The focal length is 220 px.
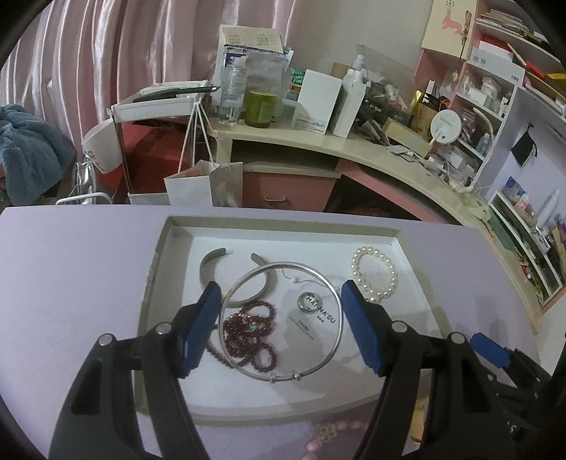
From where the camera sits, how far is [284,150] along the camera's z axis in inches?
24.74

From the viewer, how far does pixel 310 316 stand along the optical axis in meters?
0.190

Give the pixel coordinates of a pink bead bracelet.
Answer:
(329,433)

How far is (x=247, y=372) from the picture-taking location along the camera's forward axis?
0.457ft

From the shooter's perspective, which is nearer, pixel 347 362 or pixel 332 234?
pixel 347 362

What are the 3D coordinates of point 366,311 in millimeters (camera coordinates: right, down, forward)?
(37, 35, 85)

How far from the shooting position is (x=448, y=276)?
27.0 centimetres

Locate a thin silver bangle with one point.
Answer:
[283,320]

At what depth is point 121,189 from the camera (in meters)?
0.470

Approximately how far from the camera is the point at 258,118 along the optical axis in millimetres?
503

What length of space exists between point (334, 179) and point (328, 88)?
0.941ft

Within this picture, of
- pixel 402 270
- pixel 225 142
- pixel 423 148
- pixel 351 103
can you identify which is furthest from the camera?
pixel 423 148

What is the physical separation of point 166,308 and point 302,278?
0.443 feet

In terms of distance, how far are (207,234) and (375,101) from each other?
873 mm

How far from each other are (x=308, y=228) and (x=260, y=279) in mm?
82

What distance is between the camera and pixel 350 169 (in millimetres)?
623

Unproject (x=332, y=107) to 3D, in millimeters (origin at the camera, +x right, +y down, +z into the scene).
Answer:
(144, -359, 544)

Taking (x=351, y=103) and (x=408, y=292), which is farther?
(x=351, y=103)

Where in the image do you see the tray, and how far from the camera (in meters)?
(283, 412), 0.123 meters

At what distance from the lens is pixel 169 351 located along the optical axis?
0.061m
